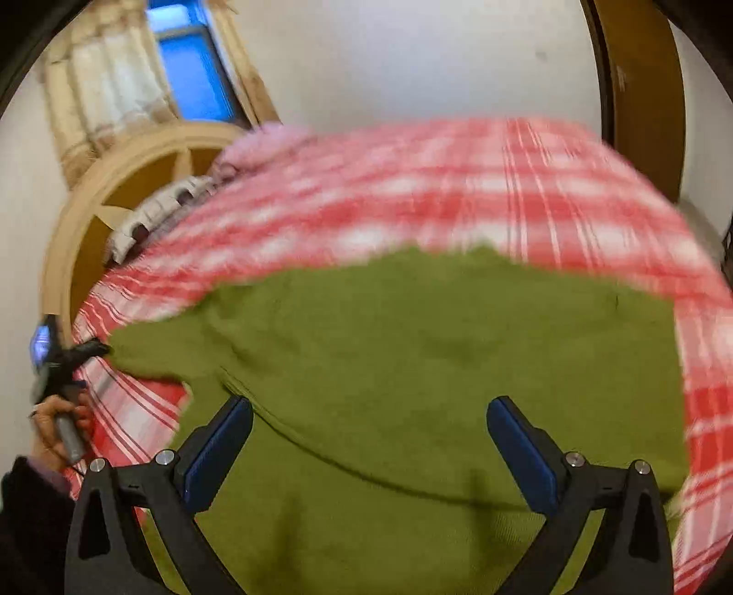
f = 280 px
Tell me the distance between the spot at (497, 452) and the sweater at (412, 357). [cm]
9 cm.

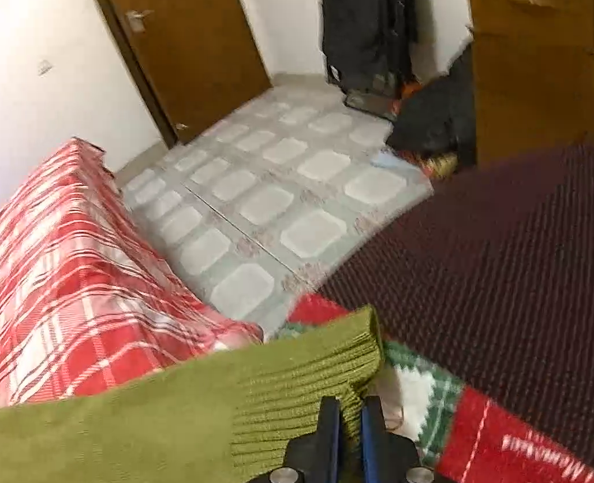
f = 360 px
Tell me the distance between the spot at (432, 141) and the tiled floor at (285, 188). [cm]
63 cm.

